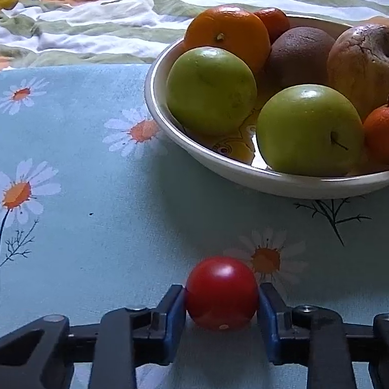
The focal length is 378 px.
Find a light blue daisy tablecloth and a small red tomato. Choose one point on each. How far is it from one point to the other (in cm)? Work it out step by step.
Light blue daisy tablecloth: pixel (51, 223), depth: about 20.5 cm
Small red tomato: pixel (221, 292), depth: about 14.1 cm
Offset in the image plane: about 10.2 cm
Depth offset = 20.5 - 14.1 = 6.4 cm
Distance = sqrt(offset in the image plane^2 + depth offset^2) = sqrt(10.2^2 + 6.4^2) = 12.0 cm
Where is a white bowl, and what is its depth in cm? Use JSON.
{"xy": [329, 184], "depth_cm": 16.8}
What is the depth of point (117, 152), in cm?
24.0
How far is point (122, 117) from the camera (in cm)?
26.3
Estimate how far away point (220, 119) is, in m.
0.21
